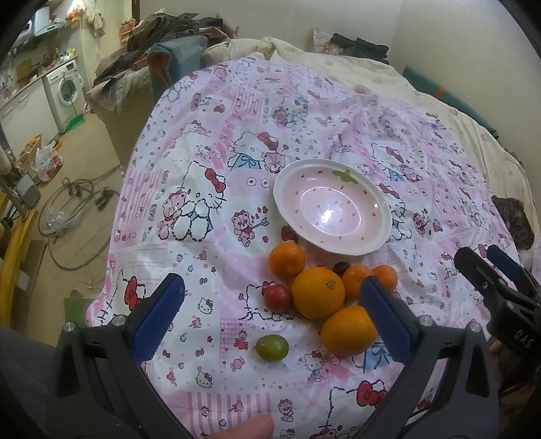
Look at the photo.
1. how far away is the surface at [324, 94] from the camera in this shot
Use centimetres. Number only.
60.5
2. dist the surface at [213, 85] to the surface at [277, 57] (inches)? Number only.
18.2
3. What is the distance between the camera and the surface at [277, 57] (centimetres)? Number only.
70.3
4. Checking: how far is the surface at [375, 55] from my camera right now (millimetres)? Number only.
1059
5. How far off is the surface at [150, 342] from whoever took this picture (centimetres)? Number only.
6.3
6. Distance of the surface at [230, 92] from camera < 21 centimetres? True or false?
false
